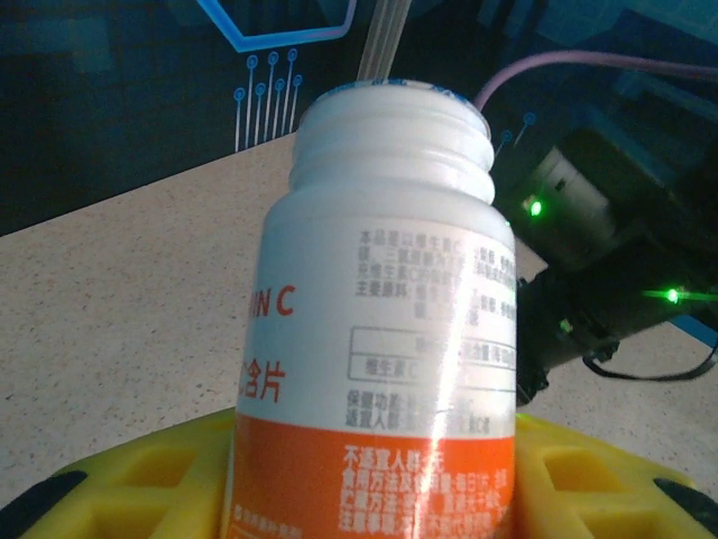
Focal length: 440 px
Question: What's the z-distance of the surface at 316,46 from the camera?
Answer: 24.7 in

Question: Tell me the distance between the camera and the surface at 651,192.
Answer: 7.8 in

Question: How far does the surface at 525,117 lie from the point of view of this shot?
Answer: 25.6 in

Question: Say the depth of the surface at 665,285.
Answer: 8.4 in

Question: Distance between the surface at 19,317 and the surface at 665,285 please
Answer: 18.5 in

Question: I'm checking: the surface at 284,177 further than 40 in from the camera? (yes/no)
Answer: no

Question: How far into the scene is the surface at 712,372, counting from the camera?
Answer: 21.5 in

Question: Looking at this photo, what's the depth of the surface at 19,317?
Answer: 14.5 in

